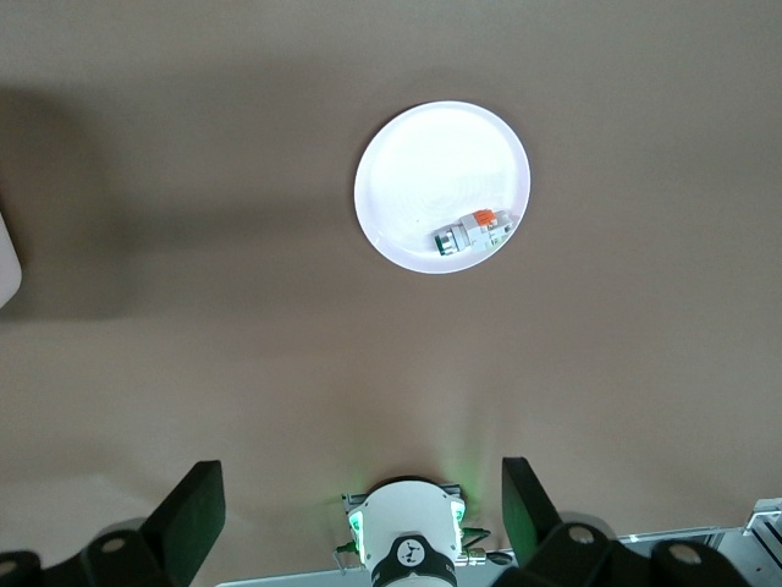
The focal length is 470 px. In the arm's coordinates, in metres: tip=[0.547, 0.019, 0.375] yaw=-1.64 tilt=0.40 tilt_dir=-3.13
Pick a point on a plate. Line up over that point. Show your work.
Plate: at (446, 162)
Going straight down, the gripper lands at: (364, 176)
Offset right in the picture ≈ 0.086 m
Offset up in the picture ≈ 0.009 m
Picture right, in the arm's axes = (cos(yaw), sin(yaw)) = (cos(-1.64), sin(-1.64)) = (-0.069, -0.998)
Picture up, in the arm's axes = (-sin(yaw), cos(yaw)) = (0.998, -0.069)
Move = offset right · picture right + offset up · picture up = 0.086 · (-0.069, -0.998) + 0.009 · (0.998, -0.069) = (0.003, -0.086) m
New position = tip + move = (0.547, 0.019) + (0.003, -0.086) = (0.550, -0.067) m
Distance to move = √(0.003² + (-0.086)²) = 0.086 m
Already lined up (within 0.02 m)? 0.086 ≥ 0.02, so no
